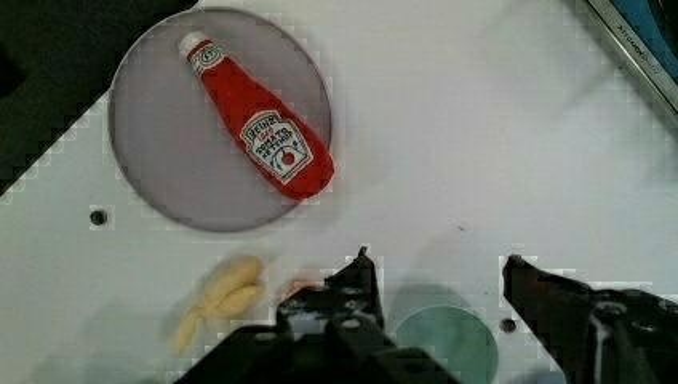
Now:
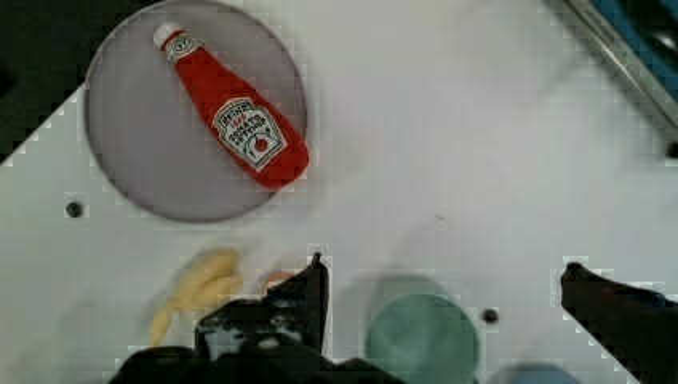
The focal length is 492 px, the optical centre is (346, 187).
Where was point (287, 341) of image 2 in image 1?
on the gripper
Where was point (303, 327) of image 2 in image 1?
on the gripper
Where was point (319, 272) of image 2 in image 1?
on the gripper
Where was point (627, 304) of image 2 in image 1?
on the gripper
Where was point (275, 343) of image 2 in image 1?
on the gripper
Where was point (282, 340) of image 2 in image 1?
on the gripper
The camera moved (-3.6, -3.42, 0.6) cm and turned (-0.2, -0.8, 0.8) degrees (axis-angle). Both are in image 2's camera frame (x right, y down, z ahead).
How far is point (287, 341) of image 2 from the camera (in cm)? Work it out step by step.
In image 1: it moves with the camera, so can't triangulate
Depth: about 10.0 cm
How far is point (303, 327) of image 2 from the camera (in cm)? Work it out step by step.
In image 1: it moves with the camera, so can't triangulate
Depth: about 10.9 cm
